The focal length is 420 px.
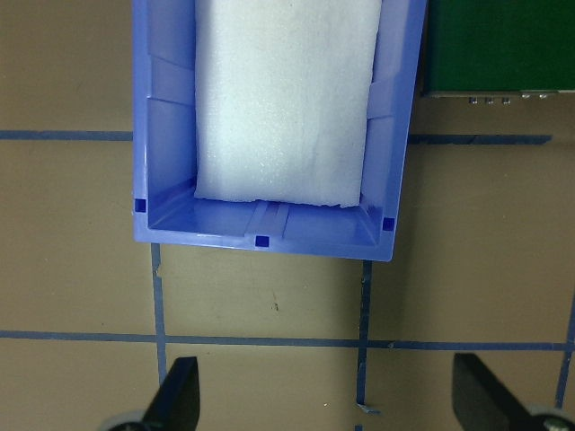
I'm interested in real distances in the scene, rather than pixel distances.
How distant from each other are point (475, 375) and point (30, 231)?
19.13 inches

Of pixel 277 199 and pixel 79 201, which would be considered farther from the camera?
pixel 79 201

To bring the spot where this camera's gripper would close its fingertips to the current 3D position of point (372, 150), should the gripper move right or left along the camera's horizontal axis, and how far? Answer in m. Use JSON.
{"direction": "right", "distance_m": 0.061}

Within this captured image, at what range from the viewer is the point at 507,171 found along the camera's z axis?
43.9 cm

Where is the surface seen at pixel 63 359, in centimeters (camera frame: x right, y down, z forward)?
(-27.4, 17.2, 50.2)

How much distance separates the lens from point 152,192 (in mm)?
323

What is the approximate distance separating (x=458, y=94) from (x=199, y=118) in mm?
235

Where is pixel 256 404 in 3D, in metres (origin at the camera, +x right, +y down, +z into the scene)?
(-0.041, 0.230, 0.510)

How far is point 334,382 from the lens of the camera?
0.501 m

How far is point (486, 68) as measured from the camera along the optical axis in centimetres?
35.1

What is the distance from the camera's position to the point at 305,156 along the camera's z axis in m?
0.404

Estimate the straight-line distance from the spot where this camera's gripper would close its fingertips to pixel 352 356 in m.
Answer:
0.355

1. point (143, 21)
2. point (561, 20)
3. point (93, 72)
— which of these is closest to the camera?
point (143, 21)

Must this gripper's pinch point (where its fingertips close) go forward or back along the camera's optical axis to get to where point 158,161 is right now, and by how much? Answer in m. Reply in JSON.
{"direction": "forward", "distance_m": 0.168}

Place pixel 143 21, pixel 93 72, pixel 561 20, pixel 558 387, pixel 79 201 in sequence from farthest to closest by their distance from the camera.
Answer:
pixel 558 387 → pixel 79 201 → pixel 93 72 → pixel 561 20 → pixel 143 21

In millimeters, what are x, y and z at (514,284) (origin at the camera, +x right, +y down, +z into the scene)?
(252, 75, 468)

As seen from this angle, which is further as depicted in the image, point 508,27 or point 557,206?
point 557,206

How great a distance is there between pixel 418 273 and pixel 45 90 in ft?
1.457

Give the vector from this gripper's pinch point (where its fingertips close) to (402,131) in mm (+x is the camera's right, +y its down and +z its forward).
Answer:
(69, -120, 142)

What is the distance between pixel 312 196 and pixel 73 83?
0.894ft

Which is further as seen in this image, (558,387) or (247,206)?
(558,387)

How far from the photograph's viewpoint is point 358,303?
18.79 inches

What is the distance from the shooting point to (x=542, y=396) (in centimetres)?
50.0

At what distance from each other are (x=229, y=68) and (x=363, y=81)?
124 millimetres

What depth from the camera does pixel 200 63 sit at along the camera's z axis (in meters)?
0.384

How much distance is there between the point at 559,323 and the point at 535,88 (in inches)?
11.11

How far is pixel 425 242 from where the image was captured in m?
0.459
